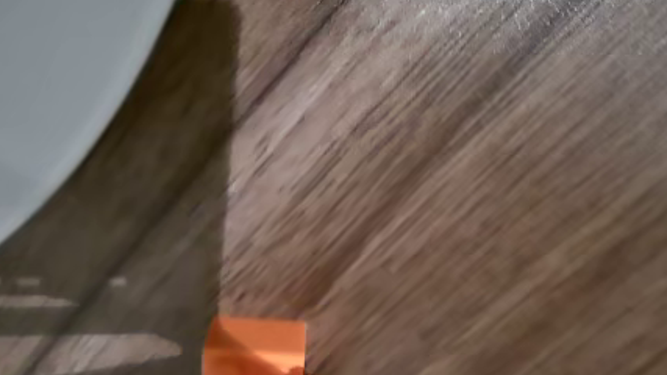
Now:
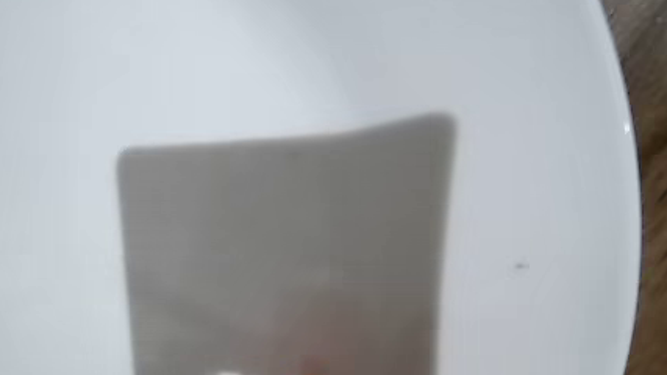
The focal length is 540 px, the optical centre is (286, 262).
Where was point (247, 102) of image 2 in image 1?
out of view
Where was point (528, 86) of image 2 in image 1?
out of view
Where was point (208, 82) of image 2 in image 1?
out of view
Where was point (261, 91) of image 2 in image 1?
out of view
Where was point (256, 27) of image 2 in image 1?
out of view
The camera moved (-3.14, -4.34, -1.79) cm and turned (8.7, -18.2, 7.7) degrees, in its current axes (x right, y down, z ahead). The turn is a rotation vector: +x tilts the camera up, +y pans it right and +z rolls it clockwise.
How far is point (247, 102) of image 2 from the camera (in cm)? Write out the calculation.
In image 1: out of view, so can't triangulate
Depth ≈ 10.2 cm
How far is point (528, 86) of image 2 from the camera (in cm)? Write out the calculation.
In image 1: out of view, so can't triangulate
Depth ≈ 7.7 cm
